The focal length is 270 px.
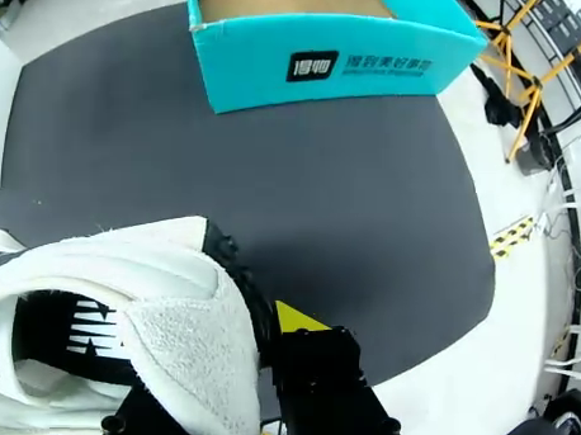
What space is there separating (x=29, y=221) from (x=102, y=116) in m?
0.202

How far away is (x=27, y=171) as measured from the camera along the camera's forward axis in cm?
26.9

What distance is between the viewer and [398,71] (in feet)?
1.027

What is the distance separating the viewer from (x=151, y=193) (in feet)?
0.984

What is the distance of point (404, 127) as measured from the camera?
373mm

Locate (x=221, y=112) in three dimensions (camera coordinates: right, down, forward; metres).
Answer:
(-0.090, -0.141, 0.330)

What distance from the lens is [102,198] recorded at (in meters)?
0.288

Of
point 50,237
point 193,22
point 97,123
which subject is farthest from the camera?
point 97,123

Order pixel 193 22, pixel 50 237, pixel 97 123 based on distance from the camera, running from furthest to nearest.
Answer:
pixel 97 123, pixel 50 237, pixel 193 22

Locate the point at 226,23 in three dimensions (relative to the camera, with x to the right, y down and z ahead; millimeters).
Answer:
(-50, -168, 183)

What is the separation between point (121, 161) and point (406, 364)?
0.485m

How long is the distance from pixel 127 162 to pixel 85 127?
10.9 centimetres

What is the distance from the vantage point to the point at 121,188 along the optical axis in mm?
294

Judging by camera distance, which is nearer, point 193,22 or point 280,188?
point 193,22

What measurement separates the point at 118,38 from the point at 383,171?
19.93 inches

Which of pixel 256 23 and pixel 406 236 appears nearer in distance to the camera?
pixel 256 23

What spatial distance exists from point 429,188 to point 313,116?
0.657 ft

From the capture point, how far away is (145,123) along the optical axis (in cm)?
31.3

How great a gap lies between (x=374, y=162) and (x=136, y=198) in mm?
318

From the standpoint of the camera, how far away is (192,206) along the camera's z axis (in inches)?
12.03

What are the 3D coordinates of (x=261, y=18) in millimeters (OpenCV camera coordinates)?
(-19, -175, 189)

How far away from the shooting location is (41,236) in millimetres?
262

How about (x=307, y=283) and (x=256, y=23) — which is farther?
(x=307, y=283)
